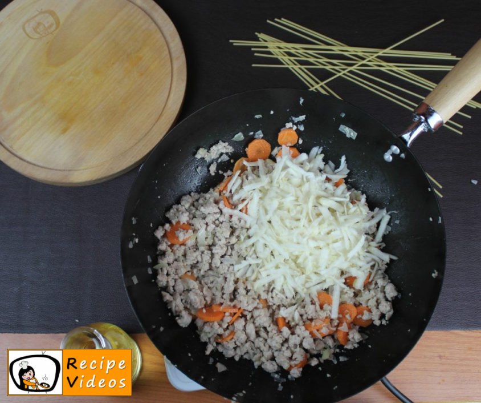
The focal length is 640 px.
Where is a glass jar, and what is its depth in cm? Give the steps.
Pixel: (104, 341)
Endpoints: (70, 330), (141, 355)
Span in the image = sqrt((141 - 70)**2 + (355 - 330)**2) = 75 px
True span ~ 8.0 cm
Depth = focal length * true span / span in the image = 640 * 8.0 / 75 = 68.3 cm
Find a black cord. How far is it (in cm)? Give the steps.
Pixel: (395, 390)
Endpoints: (380, 378), (413, 402)
Span in the image = sqrt((413 - 380)**2 + (402 - 378)**2) = 41 px
True span ~ 4.2 cm
Depth = focal length * true span / span in the image = 640 * 4.2 / 41 = 65.6 cm
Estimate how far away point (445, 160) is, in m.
0.757
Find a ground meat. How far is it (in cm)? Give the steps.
Pixel: (223, 285)
Endpoints: (158, 229), (349, 349)
Span in the image = sqrt((349 - 158)**2 + (349 - 229)**2) = 226 px
True span ~ 23.2 cm
Depth = focal length * true span / span in the image = 640 * 23.2 / 226 = 65.7 cm
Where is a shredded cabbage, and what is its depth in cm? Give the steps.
Pixel: (305, 226)
Endpoints: (236, 173), (366, 275)
Span in the image = sqrt((366 - 236)**2 + (275 - 173)**2) = 165 px
True span ~ 17.2 cm
Depth = focal length * true span / span in the image = 640 * 17.2 / 165 = 66.7 cm
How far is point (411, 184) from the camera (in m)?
0.661
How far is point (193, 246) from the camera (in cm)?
67.8
